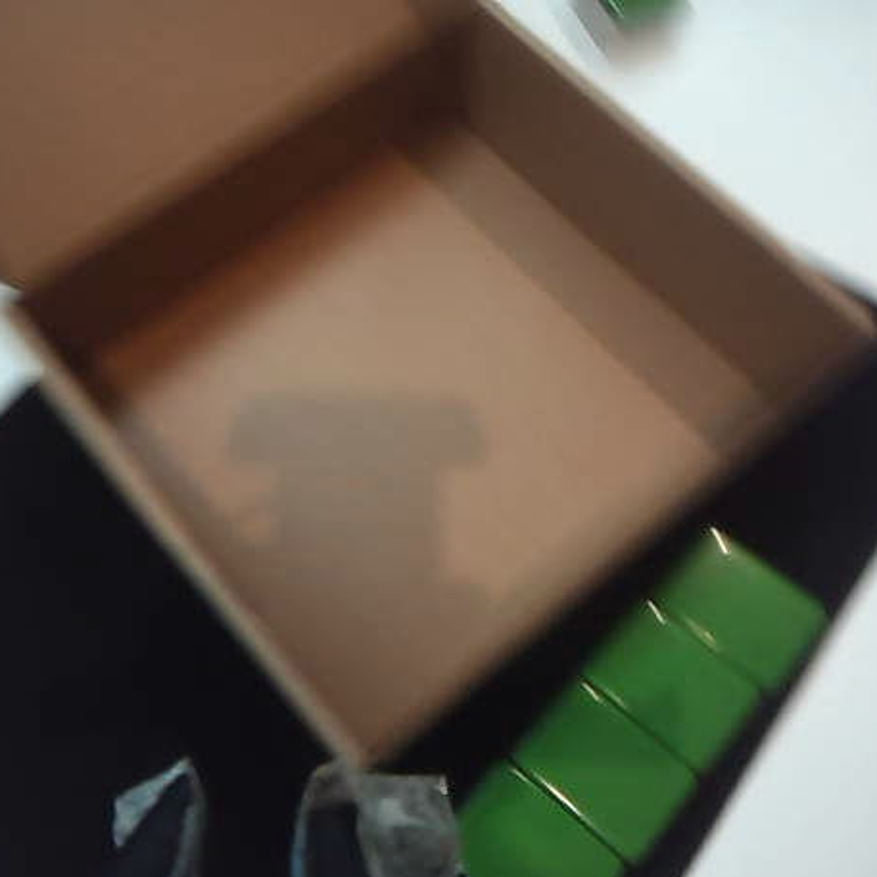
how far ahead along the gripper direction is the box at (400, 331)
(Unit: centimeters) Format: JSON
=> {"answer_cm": 25.7}
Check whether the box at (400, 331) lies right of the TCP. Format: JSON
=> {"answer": true}
